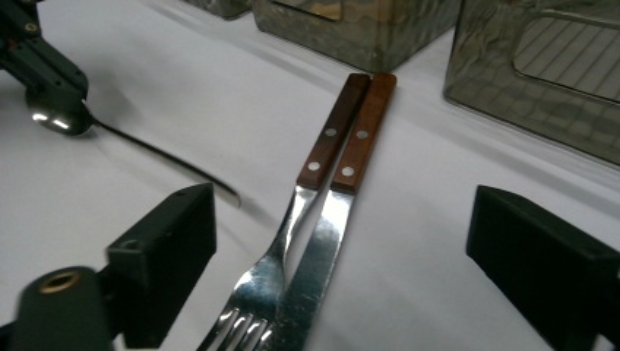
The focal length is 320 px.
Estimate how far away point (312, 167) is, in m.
0.166
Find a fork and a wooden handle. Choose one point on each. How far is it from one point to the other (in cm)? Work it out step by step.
Fork: pixel (249, 312), depth ≈ 12.9 cm
Wooden handle: pixel (318, 165), depth ≈ 16.5 cm
Offset across the image ≈ 6.7 cm
Depth offset = 16.5 - 12.9 = 3.6 cm
Distance = √(offset across the image² + depth offset²) = √(6.7² + 3.6²) = 7.6 cm
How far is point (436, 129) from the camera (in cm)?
18.6
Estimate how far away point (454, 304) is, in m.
0.122
